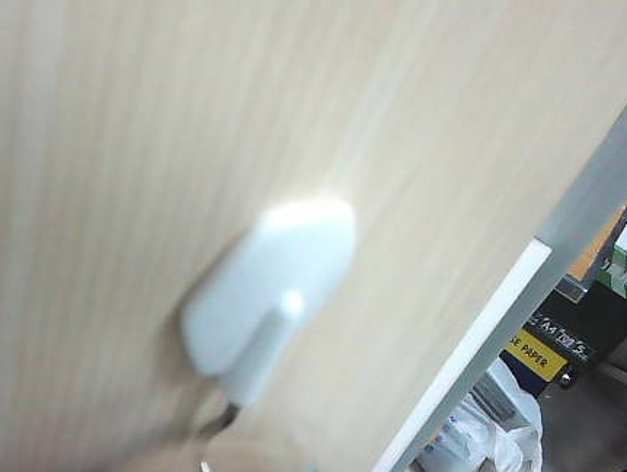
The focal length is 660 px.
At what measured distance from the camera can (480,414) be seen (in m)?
1.348

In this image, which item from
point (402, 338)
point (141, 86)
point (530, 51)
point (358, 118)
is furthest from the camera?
point (402, 338)

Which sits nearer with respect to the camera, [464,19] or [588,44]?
[464,19]

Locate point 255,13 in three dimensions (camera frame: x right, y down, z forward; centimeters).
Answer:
(-0.6, -2.1, 6.4)

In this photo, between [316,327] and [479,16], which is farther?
[316,327]

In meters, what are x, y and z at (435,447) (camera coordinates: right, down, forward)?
(0.239, 0.414, 1.294)

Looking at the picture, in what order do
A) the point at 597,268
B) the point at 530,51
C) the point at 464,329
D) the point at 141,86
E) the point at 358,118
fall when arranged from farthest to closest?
1. the point at 597,268
2. the point at 464,329
3. the point at 530,51
4. the point at 358,118
5. the point at 141,86

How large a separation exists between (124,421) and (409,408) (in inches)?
5.44

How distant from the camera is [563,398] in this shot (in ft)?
5.503

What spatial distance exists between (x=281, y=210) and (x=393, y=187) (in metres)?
0.025

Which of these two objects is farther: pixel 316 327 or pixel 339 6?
pixel 316 327

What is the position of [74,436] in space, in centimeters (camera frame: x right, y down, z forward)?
(-3.2, 2.6, 8.6)

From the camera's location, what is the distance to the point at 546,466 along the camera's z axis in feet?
4.852

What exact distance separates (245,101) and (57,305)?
0.029m

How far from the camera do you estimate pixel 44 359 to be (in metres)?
0.073

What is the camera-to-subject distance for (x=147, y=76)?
0.197ft

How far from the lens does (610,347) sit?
1.342 m

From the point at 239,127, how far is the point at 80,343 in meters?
0.031

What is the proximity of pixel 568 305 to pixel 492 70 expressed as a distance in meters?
1.338

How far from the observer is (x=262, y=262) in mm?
87

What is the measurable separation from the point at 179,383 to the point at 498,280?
0.116 m

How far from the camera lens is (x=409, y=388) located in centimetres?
19.7

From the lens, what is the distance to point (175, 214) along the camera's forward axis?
0.241 ft
